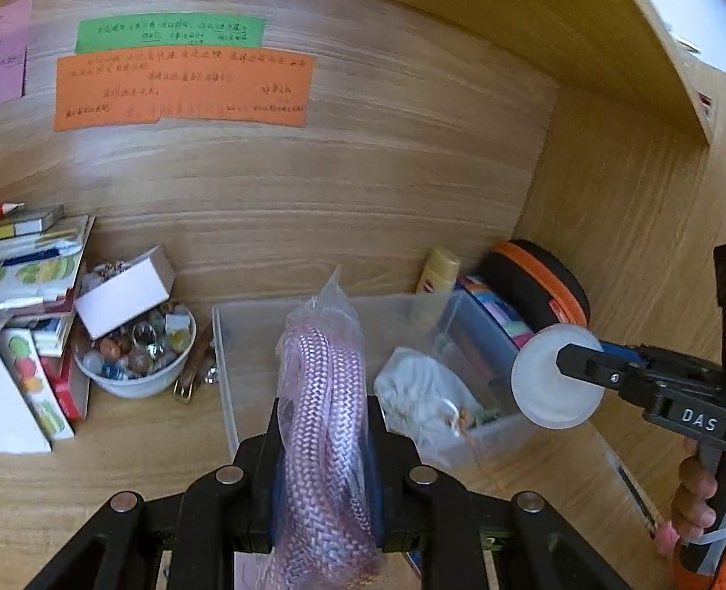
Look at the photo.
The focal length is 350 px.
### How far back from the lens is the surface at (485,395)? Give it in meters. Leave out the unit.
0.335

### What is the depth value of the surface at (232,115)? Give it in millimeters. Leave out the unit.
238

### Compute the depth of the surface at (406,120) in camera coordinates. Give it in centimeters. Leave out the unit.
30.8

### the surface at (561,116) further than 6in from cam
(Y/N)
Y

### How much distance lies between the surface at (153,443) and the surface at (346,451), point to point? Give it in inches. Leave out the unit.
8.6

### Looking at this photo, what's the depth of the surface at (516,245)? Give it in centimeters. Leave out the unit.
40.3

